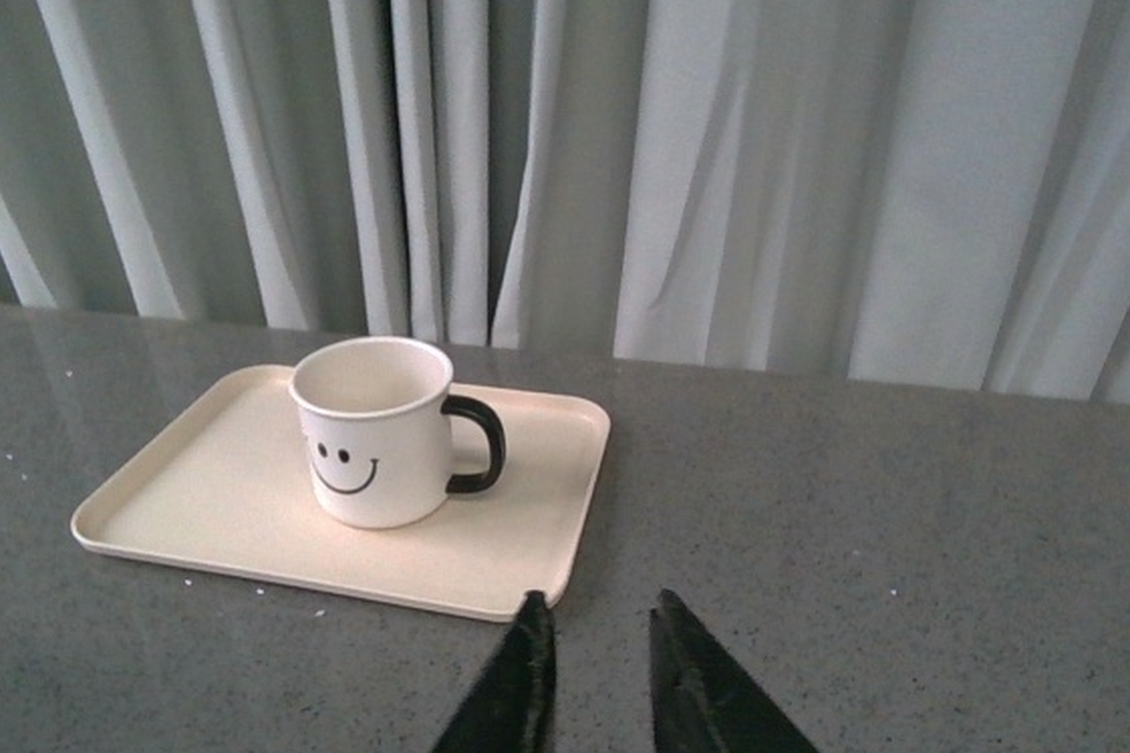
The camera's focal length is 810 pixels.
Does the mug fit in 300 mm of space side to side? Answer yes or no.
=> yes
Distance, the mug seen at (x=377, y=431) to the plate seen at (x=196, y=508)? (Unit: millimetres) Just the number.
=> 155
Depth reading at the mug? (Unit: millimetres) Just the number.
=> 439
